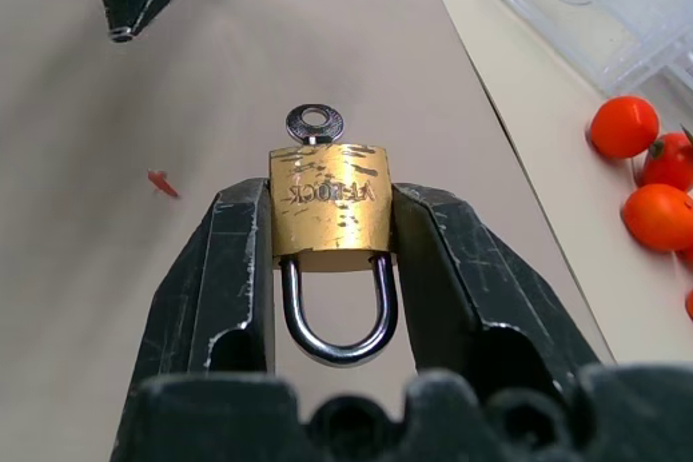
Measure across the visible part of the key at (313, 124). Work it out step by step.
Physical size ≈ 1.2 cm
Edge pixels: (286, 124), (343, 124)
Size in pixels = 343 - 286 = 57 px
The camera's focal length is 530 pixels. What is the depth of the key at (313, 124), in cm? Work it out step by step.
Distance from the camera = focal length * physical size / size in pixels = 530 * 1.2 / 57 = 11.2 cm
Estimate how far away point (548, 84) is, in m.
0.38
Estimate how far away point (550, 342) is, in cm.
6.2
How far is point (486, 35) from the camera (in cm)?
38.0
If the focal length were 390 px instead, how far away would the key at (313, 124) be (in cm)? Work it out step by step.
Distance from the camera = focal length * physical size / size in pixels = 390 * 1.2 / 57 = 8.2 cm
